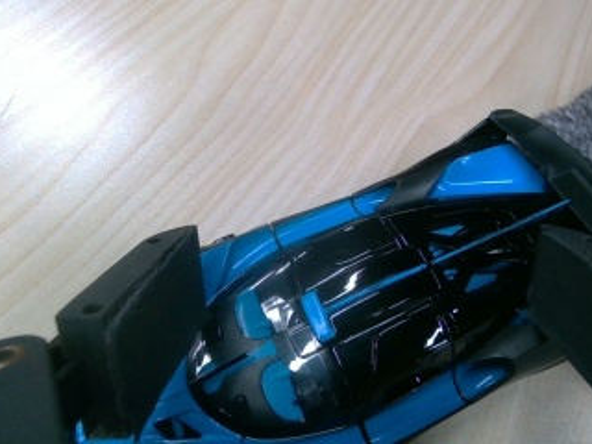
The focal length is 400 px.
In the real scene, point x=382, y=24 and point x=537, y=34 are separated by 76 mm, point to point.
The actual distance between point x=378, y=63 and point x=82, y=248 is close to 138 mm.
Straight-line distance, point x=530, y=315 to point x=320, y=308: 50 mm.
